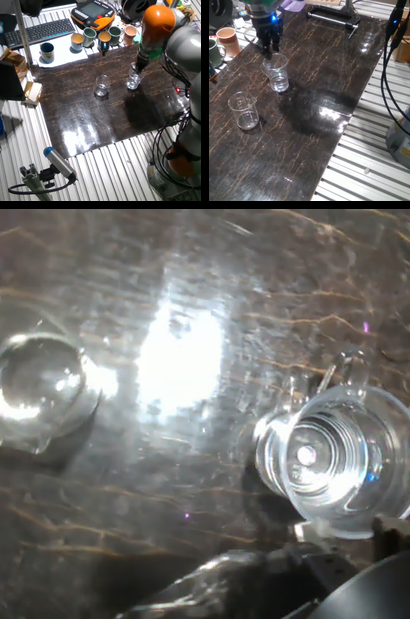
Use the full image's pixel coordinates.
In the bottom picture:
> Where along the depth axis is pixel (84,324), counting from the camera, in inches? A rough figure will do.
Approximately 16 in
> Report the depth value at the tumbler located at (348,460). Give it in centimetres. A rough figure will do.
Approximately 39 cm
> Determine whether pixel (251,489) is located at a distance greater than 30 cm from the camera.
Yes
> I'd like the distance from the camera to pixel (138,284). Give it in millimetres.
Approximately 419 mm
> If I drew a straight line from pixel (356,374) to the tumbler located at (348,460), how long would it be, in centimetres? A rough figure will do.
Approximately 8 cm
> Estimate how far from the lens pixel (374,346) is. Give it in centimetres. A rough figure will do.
Approximately 43 cm
